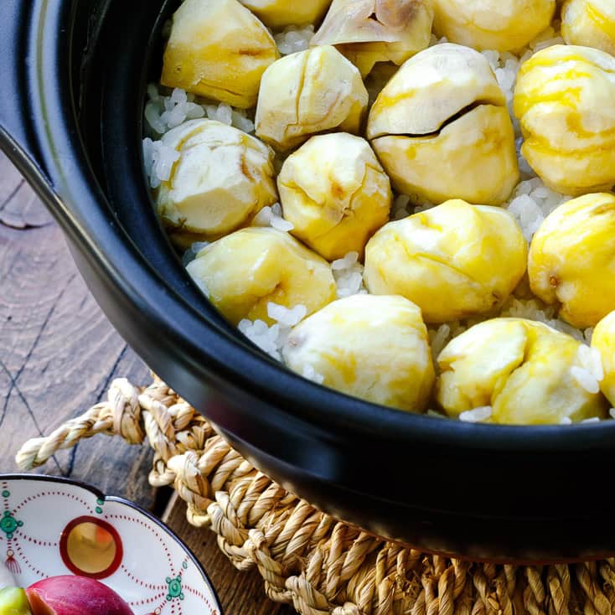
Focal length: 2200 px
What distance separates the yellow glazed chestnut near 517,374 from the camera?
53.6 cm
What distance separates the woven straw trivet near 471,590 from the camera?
57.9 cm
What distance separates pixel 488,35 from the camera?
60.5 cm
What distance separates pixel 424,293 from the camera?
55.5 cm
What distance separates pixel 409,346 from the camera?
53.6 cm
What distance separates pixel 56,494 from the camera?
58.9 cm
